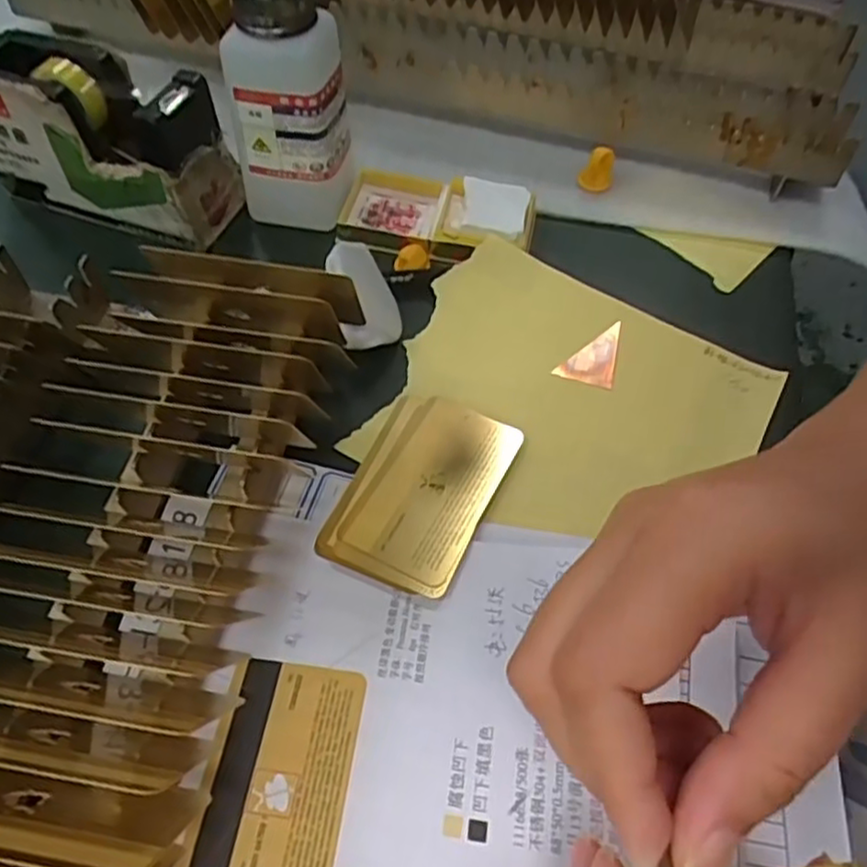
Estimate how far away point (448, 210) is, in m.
0.40
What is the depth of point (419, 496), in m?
0.30
